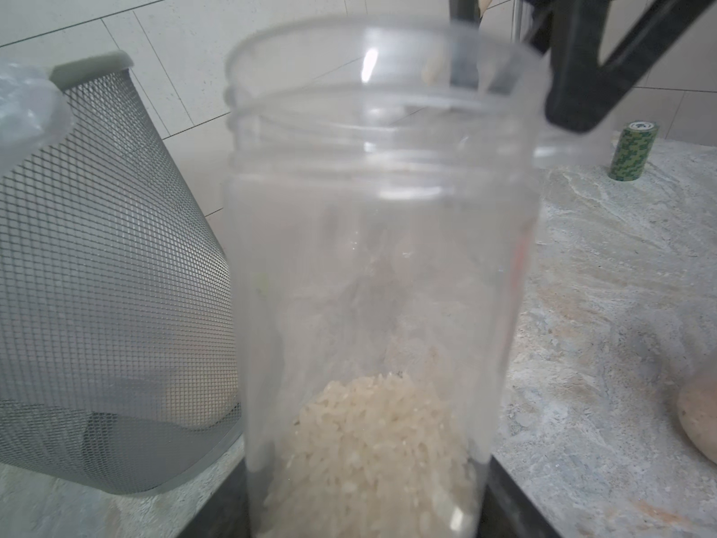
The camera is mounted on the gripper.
Prompt: What's the distance from my viewpoint to the point at 575,174?
1: 17.5 centimeters
2: 47.5 centimeters
3: 28.8 centimeters
Response: 2

Prompt: I'm trying to tell which is farther from the camera, the point at 612,504 or the point at 663,123.
1: the point at 663,123
2: the point at 612,504
Response: 1

Prompt: I want to know how far the point at 532,343 is from the camera.
1: 29.3 centimeters
2: 7.1 centimeters
3: 14.4 centimeters
4: 59.7 centimeters
Response: 1

Prompt: Estimate the real-world distance between the point at 575,174 and the point at 663,123.
1: 25.1 centimeters
2: 45.1 centimeters
Response: 1

Prompt: Which is nearer in depth, the point at 187,120 or the point at 490,461?
1: the point at 187,120
2: the point at 490,461
Response: 2

Prompt: What distance is the point at 665,145 from the camera at?
1: 71.8 centimeters
2: 47.4 centimeters
Response: 2

